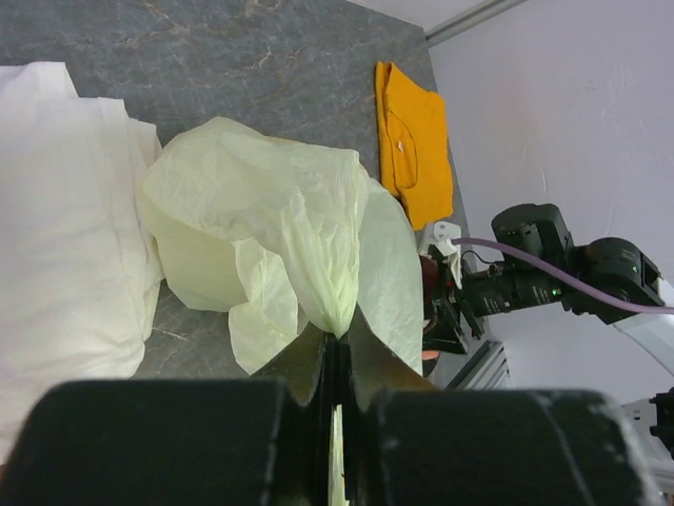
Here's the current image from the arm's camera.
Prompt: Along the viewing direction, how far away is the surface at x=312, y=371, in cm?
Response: 8.3 cm

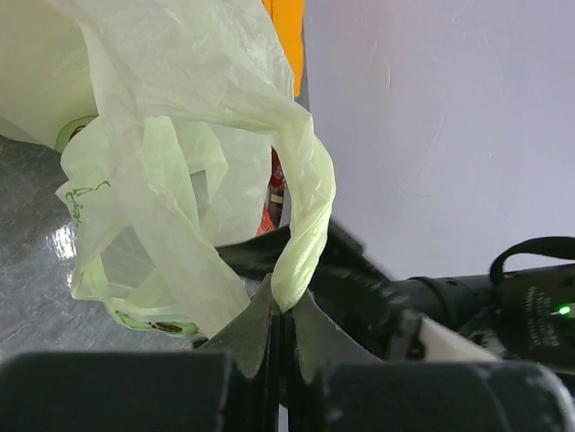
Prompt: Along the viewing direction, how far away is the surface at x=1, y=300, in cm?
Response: 28.9 cm

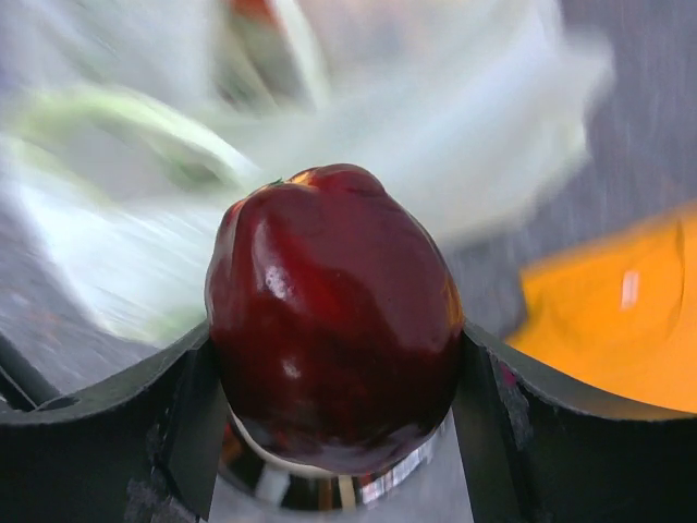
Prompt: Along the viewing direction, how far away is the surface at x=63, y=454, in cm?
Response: 6.1 cm

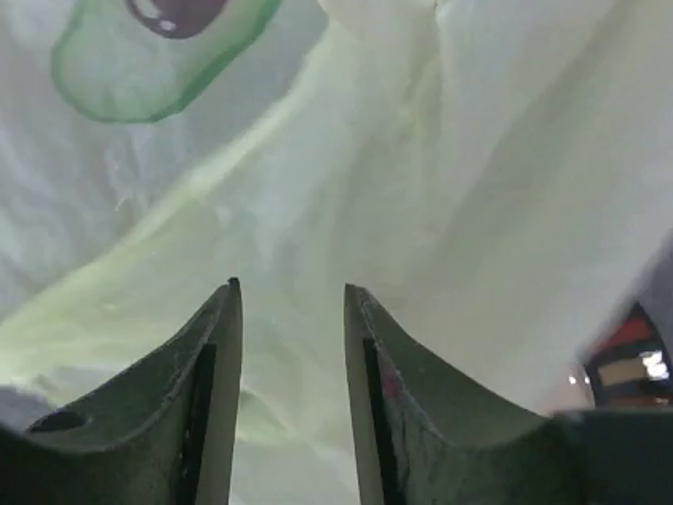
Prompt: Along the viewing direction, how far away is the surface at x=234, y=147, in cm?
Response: 25.3 cm

